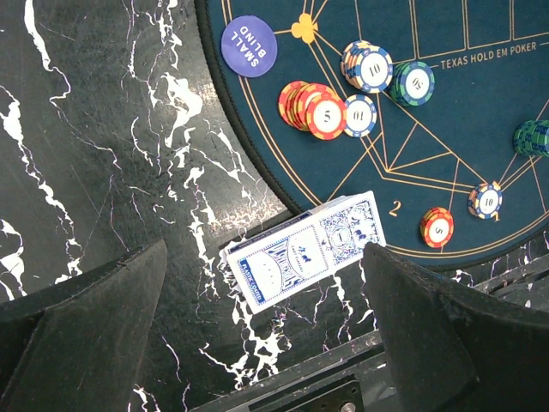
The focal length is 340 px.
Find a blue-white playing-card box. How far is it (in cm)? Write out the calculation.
Pixel: (279, 262)
Endpoints: (238, 282), (378, 214)
Size in the image = sqrt((378 - 238)**2 + (282 - 214)**2) = 156 px
Actual size ~ 14.8 cm
Depth = focal length * actual size / size in the image = 340 * 14.8 / 156 = 32.3 cm
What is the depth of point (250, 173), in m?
0.308
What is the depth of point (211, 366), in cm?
33.5
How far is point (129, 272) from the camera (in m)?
0.111
